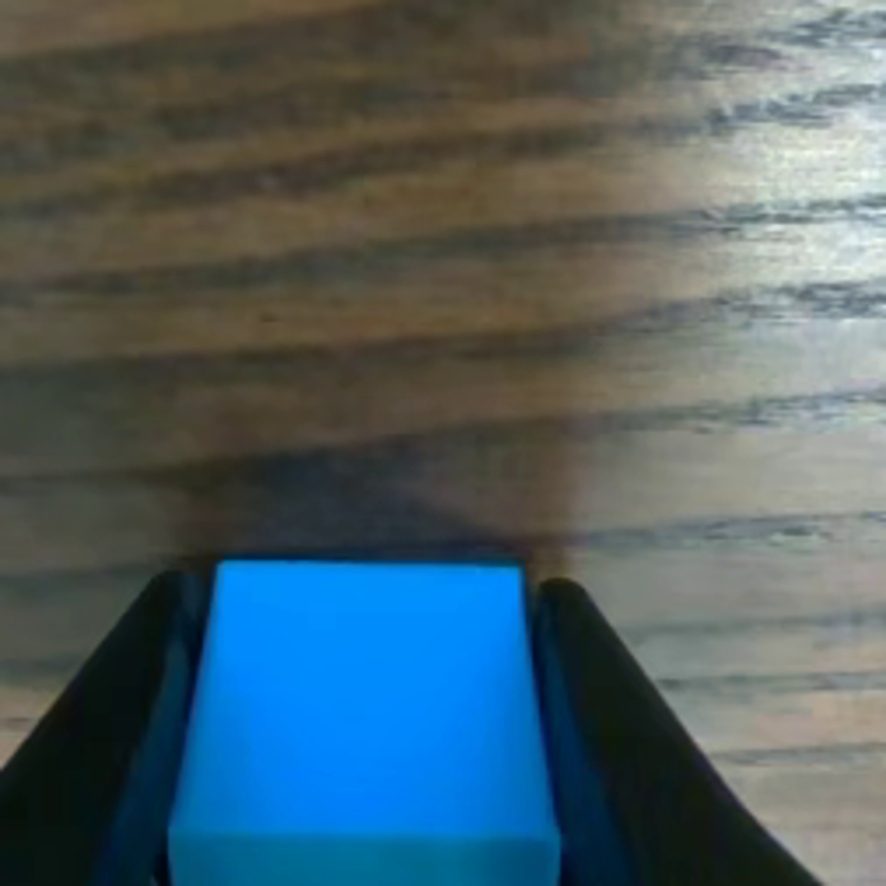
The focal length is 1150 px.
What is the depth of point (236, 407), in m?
0.09
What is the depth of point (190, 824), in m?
0.07
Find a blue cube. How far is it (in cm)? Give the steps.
Position in the image: (358, 782)
Endpoints: (187, 735), (541, 735)
Apparent size = 541 - 187 = 354 px
True size ~ 2.4 cm
Distance from the camera = focal length * true size / apparent size = 1150 * 2.4 / 354 = 7.8 cm
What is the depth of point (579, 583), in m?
0.10
